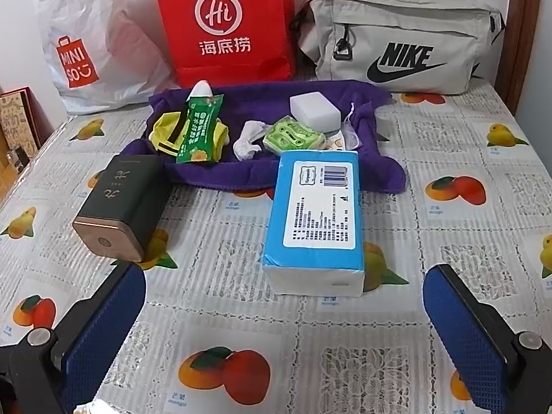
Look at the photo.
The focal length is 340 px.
A gripper closing on the tissue pack needs an opening of about 9 cm.
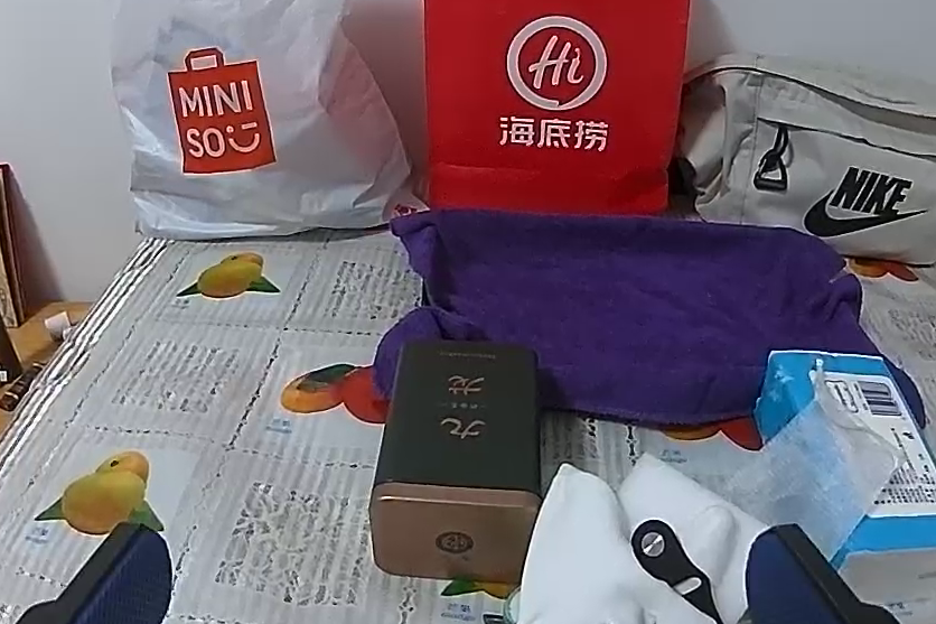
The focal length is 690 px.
A gripper closing on the dark box needs an opening of about 8 cm.
